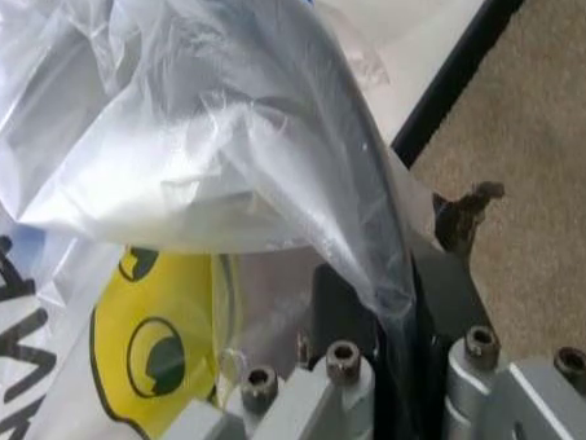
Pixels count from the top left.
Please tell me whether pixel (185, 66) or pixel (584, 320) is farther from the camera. In terms of distance to the camera, between pixel (185, 66) and pixel (584, 320) the larger belongs to pixel (584, 320).
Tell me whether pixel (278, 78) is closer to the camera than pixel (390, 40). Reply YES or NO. YES
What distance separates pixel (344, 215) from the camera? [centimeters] The estimated depth of pixel (344, 215) from the camera is 10.6 cm.
